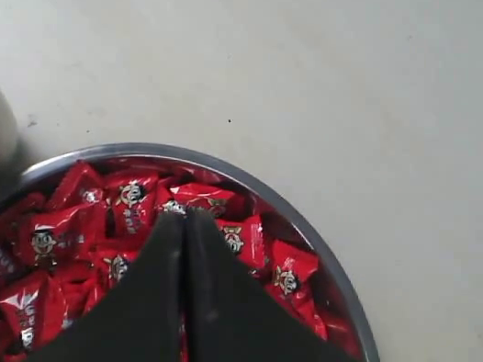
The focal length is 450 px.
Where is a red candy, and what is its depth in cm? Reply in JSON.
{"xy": [130, 187], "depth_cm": 22.7}
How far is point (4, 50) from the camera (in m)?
0.292
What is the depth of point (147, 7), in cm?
32.2
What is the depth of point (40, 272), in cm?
22.4
